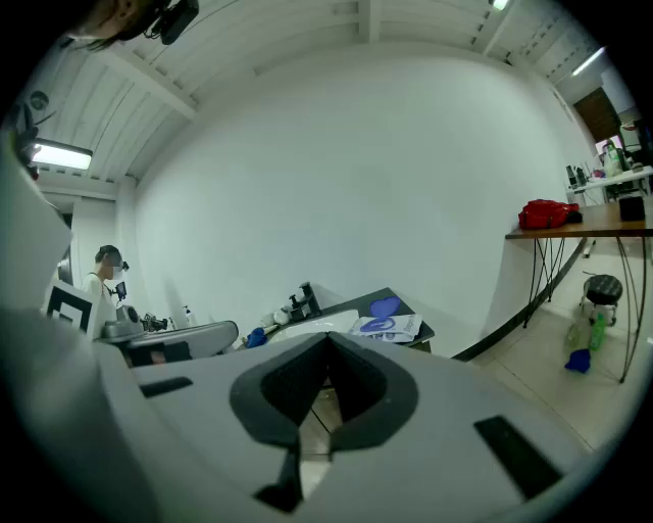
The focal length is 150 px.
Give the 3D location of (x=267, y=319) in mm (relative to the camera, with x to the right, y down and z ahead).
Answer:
(-339, 339, 812)

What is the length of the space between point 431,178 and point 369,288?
0.727 meters

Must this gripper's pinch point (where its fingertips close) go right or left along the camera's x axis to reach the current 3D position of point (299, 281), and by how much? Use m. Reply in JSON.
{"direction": "left", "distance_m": 0.151}

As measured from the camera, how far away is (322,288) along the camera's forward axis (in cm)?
83.8

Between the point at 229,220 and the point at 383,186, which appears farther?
the point at 229,220

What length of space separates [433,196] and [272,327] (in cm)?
114.7

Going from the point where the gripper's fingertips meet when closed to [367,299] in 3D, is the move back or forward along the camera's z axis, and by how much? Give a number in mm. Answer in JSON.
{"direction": "forward", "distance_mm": 638}

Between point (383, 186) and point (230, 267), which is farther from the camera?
point (230, 267)

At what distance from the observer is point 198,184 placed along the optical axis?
2.968 ft

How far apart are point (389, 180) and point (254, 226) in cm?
81.8

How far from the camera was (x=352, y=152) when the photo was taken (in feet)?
2.541

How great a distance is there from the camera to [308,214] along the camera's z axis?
0.823 meters

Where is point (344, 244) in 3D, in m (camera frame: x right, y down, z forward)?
(0.089, -0.079, 0.811)

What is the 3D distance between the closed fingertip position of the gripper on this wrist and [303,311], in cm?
73.6

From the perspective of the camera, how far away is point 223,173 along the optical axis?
872mm

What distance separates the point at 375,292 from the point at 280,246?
585 millimetres

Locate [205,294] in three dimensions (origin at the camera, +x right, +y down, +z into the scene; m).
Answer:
(-0.894, 0.258, 0.945)

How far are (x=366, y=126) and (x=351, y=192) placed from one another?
464 millimetres

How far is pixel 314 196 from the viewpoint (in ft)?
2.671

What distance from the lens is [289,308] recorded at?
82.2 cm

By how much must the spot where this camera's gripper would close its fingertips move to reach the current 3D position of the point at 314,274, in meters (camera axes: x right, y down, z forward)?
(-0.063, 0.028, 0.732)

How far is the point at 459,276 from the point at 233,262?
4.553 ft

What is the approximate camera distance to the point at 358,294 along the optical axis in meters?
0.816

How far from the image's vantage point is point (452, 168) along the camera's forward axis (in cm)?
70.3
